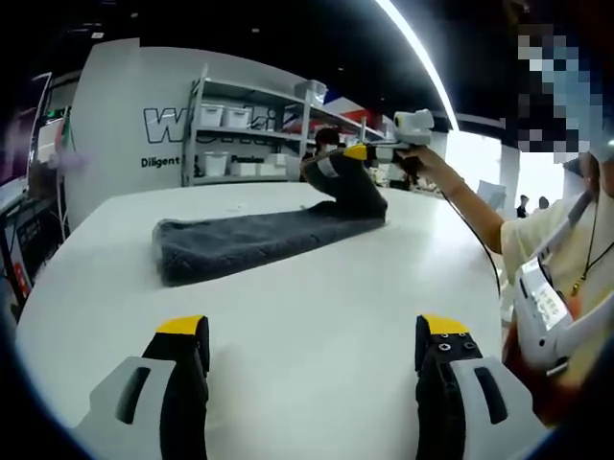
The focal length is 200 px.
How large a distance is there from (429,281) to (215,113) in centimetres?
228.9

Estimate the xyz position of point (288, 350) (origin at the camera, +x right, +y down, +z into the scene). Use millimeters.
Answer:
(-16, 86, 127)

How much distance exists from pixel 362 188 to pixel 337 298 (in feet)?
1.002

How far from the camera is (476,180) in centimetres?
404.9

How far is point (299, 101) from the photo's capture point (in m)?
2.415

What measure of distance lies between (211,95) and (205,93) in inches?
5.06

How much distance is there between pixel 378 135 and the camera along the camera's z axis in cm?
422.0

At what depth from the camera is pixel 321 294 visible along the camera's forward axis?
199 mm

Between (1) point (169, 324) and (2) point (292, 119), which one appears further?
(2) point (292, 119)

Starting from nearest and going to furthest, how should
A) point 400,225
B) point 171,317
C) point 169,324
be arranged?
point 169,324 < point 171,317 < point 400,225

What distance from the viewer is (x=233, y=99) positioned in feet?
7.411

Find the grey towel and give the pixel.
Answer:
(251, 240)

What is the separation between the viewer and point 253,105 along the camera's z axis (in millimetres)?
2544

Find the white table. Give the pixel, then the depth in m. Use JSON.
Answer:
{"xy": [317, 326], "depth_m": 0.155}

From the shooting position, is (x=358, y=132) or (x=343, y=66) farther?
(x=358, y=132)

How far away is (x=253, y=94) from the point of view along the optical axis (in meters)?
2.135

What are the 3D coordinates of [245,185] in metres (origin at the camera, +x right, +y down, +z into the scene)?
(-0.360, -0.244, 1.063)

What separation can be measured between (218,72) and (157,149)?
134.2cm

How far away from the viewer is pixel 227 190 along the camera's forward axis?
0.856 metres
